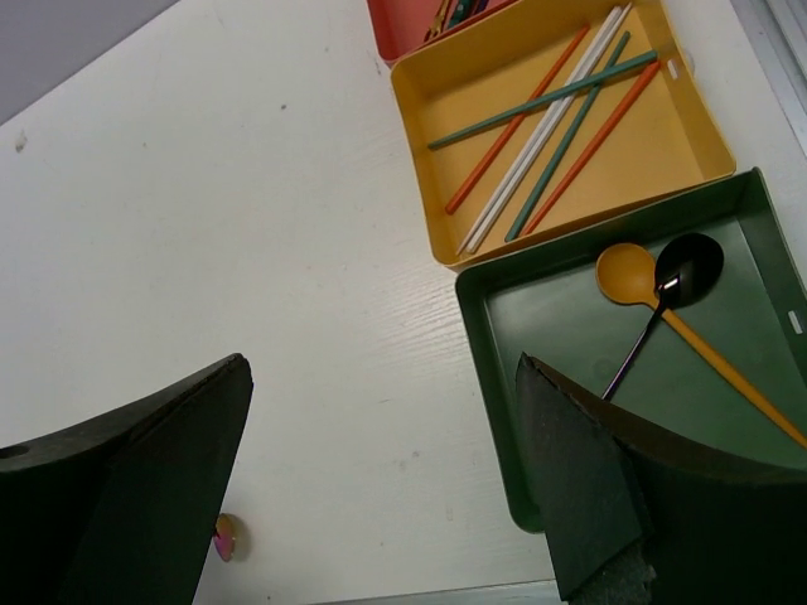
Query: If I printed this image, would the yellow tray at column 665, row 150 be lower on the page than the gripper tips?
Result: No.
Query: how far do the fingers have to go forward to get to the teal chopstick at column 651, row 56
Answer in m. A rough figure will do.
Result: It's 0.30 metres.
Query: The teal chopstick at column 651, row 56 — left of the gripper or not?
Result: No
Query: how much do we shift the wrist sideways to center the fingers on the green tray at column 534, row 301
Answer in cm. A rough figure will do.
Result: It's 11 centimetres to the right.
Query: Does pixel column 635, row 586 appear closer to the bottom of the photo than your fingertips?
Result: Yes.
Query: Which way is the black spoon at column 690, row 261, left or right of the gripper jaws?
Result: The black spoon at column 690, row 261? right.
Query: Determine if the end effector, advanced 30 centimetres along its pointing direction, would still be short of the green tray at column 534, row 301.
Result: No
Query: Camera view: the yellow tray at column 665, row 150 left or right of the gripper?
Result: For the yellow tray at column 665, row 150, it's right.
